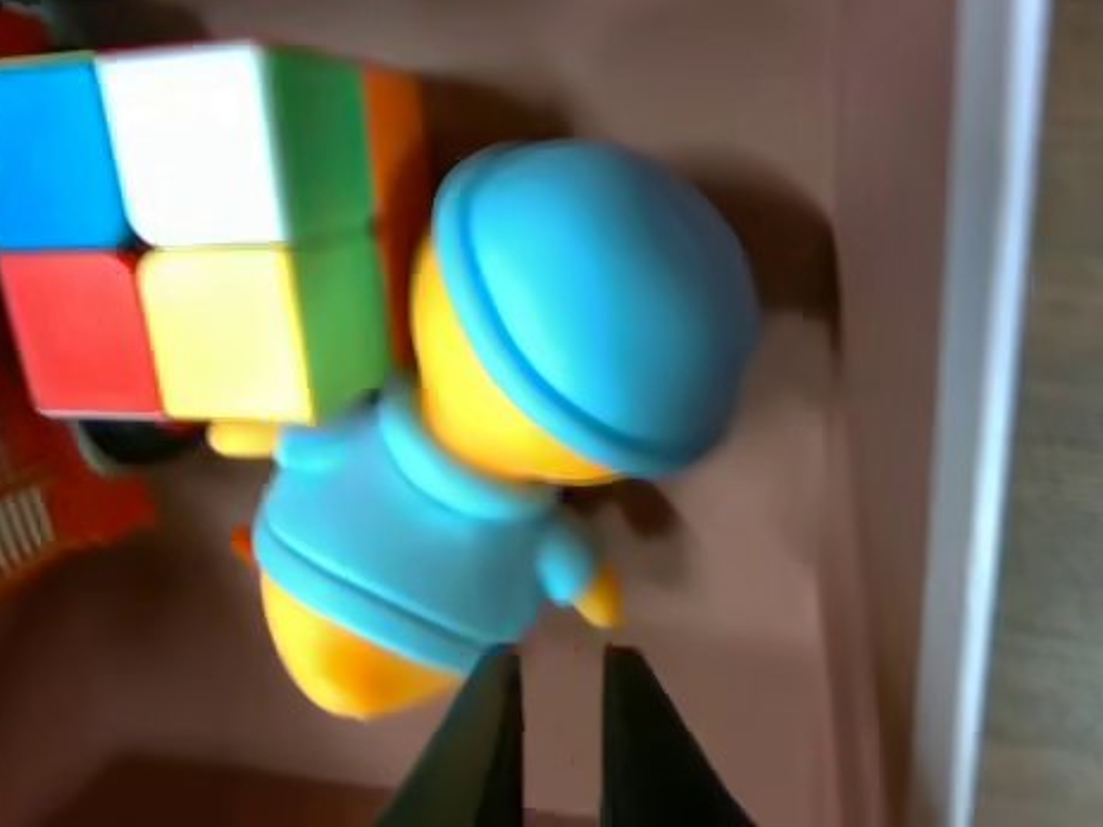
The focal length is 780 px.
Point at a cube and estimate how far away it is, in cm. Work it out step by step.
Pixel: (67, 289)
Edge pixels: (64, 252), (93, 416)
Apparent size = √((93 - 64)² + (416 - 252)²) = 167 px
Real size ≈ 2.3 cm
Depth = focal length × real size / apparent size = 780 × 2.3 / 167 = 10.7 cm
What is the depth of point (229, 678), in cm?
18.7
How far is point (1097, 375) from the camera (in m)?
0.130
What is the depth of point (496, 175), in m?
0.100
